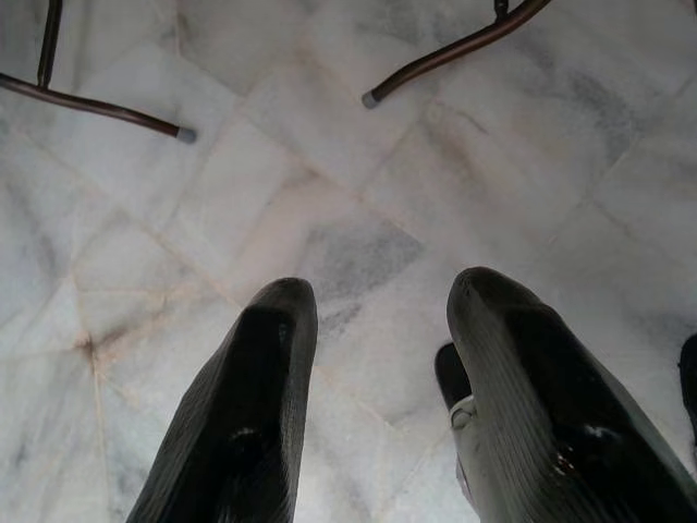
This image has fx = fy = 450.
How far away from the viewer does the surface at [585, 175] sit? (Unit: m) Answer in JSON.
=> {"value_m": 0.67}
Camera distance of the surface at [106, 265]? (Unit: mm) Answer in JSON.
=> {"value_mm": 808}
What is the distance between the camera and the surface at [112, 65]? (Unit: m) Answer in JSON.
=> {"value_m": 0.88}
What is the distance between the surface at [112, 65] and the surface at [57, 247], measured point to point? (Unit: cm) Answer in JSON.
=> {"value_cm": 38}
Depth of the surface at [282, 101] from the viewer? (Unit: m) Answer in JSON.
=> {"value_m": 0.80}
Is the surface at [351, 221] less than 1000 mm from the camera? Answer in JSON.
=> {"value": true}
